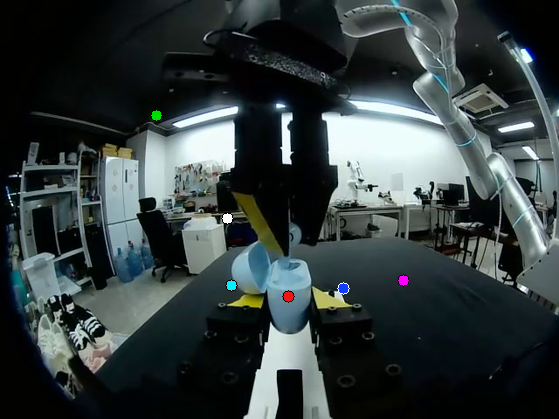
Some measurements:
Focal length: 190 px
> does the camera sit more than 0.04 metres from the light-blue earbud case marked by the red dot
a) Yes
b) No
a)
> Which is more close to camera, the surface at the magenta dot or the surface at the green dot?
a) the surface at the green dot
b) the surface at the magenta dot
b)
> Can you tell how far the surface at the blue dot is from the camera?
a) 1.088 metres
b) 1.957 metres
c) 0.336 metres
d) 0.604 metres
c)
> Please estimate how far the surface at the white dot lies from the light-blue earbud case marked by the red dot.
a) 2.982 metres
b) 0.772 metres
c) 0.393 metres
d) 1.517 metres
a)
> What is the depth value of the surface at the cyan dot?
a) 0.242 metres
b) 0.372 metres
b)
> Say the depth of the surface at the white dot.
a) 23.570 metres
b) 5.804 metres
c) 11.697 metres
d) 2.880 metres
d)
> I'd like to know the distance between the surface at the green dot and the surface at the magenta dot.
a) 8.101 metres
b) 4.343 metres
b)
